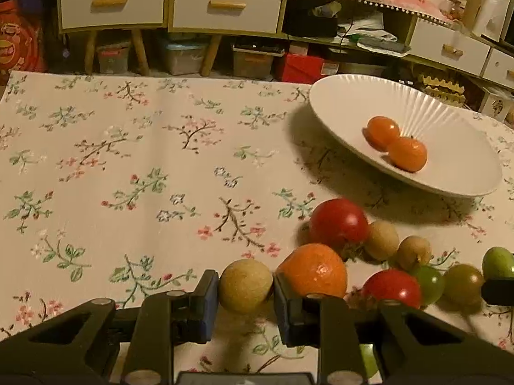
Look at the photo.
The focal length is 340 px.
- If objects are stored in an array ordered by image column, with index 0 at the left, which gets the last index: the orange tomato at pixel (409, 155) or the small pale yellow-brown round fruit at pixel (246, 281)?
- the orange tomato
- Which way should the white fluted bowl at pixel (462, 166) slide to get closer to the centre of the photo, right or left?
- left
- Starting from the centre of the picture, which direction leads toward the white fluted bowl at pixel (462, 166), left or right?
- right
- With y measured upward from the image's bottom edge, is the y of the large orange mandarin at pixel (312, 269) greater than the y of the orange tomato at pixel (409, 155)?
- no
